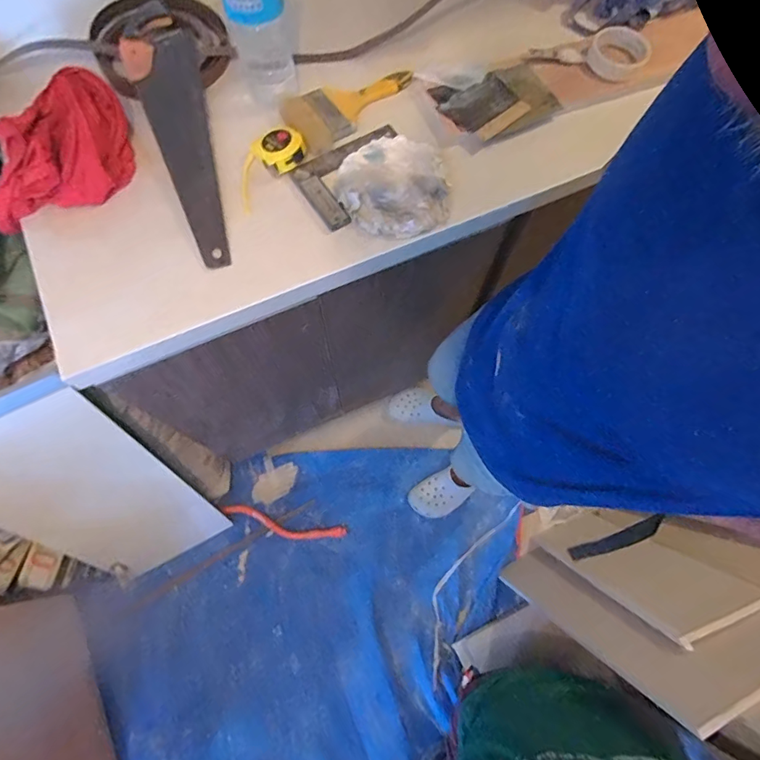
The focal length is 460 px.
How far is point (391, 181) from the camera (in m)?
0.67
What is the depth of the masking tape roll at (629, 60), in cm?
76.5
